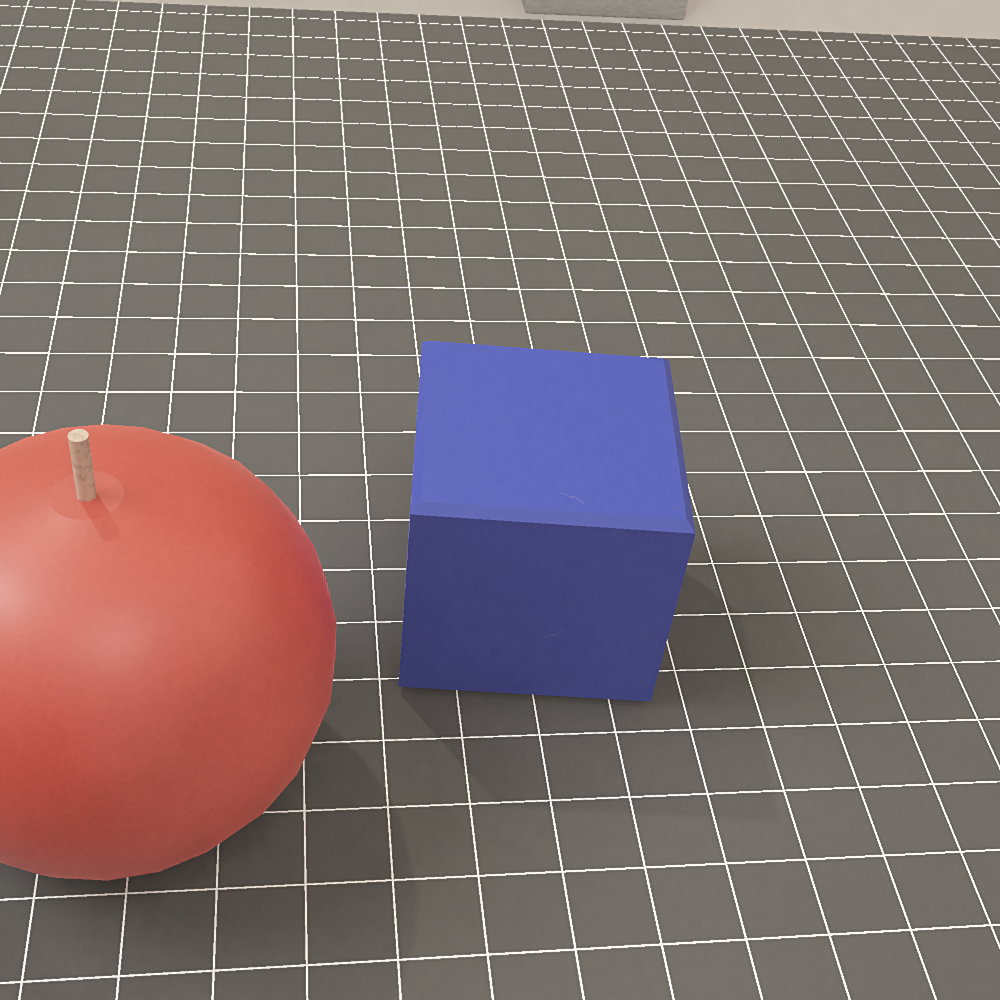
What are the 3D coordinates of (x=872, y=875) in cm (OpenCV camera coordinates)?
(5.9, 6.0, 21.9)

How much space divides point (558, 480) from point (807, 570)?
76mm

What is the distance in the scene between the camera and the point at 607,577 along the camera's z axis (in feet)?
0.715

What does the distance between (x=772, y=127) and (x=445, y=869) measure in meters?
0.267

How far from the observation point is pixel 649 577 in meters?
0.218

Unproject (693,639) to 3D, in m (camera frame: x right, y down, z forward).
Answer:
(0.035, 0.025, 0.253)

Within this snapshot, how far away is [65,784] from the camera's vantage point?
0.171 meters

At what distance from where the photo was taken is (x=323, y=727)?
0.755 ft

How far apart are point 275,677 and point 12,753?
3.4 centimetres

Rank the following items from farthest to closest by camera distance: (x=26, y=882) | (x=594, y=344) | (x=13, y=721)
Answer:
(x=594, y=344) → (x=26, y=882) → (x=13, y=721)

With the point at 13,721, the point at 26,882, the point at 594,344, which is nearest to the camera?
the point at 13,721

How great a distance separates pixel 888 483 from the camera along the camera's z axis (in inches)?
11.43

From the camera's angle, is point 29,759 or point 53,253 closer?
point 29,759

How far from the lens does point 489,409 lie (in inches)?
8.91

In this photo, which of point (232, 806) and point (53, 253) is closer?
point (232, 806)

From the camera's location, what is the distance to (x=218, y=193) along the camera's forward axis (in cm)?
34.8

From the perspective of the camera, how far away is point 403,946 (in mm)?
203

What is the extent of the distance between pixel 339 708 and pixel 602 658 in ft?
0.148

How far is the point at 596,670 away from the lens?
0.766 ft

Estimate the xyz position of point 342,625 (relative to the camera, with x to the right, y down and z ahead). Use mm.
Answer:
(-28, 22, 247)

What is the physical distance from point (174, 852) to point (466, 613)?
0.201ft

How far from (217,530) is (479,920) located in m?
0.072

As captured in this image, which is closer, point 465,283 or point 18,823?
point 18,823
